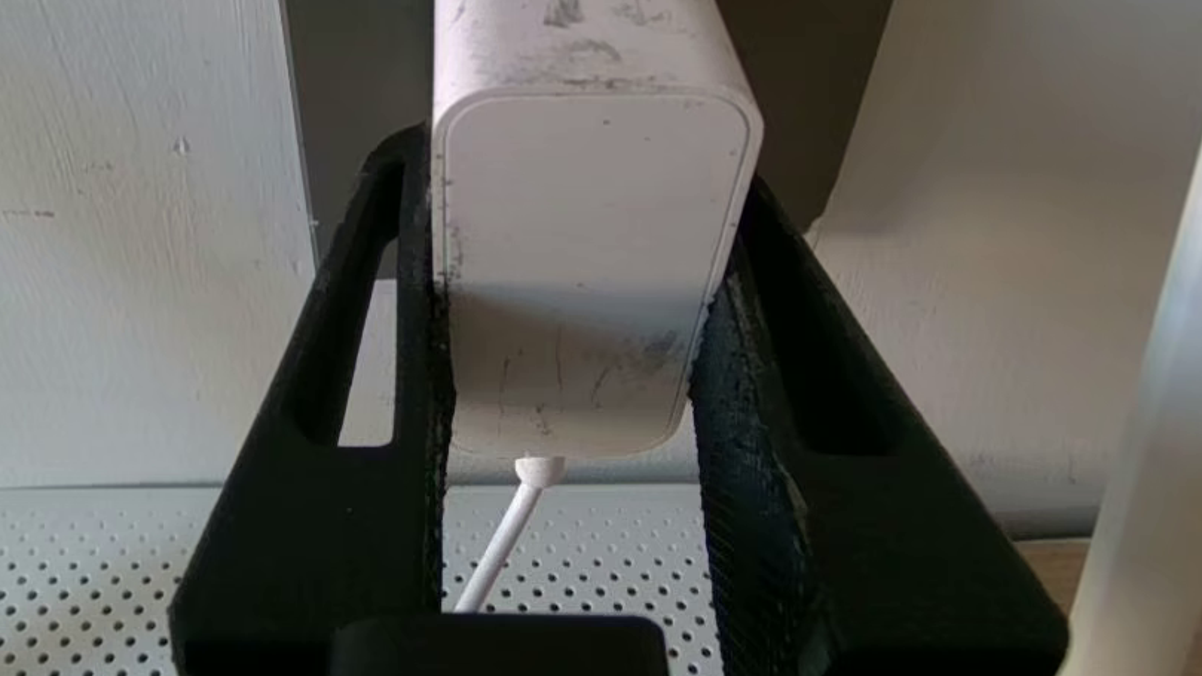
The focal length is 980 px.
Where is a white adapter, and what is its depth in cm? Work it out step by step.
Pixel: (595, 107)
Edges: (432, 156), (755, 160)
Apparent span = sqrt((755 - 432)^2 + (160 - 156)^2) = 323 px
Actual span ≈ 3.0 cm
Depth = focal length * actual span / apparent span = 980 * 3.0 / 323 = 9.1 cm
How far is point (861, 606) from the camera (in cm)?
6.6
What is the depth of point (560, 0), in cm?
9.6
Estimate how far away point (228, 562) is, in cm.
7.0
